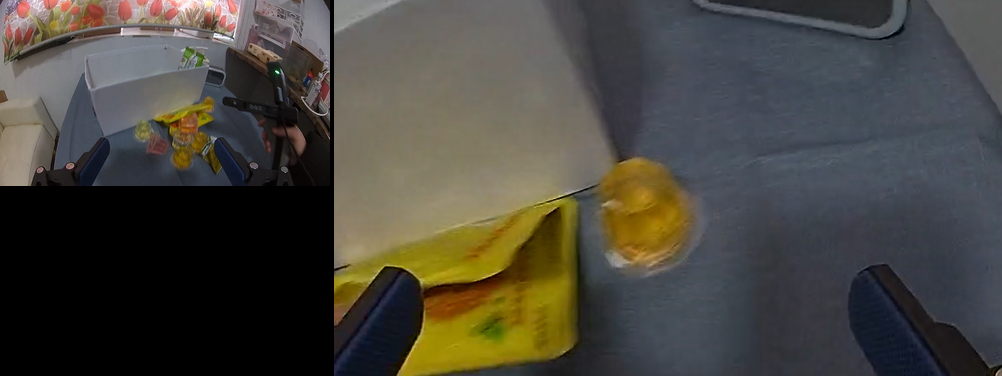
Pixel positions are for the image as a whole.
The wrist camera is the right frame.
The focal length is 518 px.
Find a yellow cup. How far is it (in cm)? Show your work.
Position in the image: (644, 212)
Endpoints: (639, 158), (656, 270)
Size in pixels = sqrt((656 - 639)^2 + (270 - 158)^2) = 113 px
True size: about 4.6 cm
Distance from the camera = focal length * true size / size in pixels = 518 * 4.6 / 113 = 21.1 cm
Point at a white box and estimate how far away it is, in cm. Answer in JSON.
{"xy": [363, 123], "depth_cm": 18.8}
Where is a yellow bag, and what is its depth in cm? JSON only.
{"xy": [489, 298], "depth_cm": 18.8}
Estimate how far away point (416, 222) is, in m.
0.232
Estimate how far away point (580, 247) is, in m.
0.217
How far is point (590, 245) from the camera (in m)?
0.216
